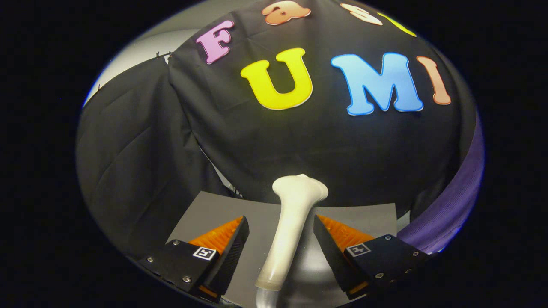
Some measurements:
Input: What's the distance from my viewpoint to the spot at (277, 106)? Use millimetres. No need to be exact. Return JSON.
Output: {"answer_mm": 629}
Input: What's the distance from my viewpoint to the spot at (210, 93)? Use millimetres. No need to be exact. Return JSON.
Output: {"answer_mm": 686}
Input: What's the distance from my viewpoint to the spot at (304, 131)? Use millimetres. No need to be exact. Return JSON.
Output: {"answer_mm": 630}
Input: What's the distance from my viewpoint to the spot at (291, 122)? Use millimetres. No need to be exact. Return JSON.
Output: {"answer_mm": 631}
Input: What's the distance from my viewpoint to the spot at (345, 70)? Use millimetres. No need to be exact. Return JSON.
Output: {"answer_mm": 408}
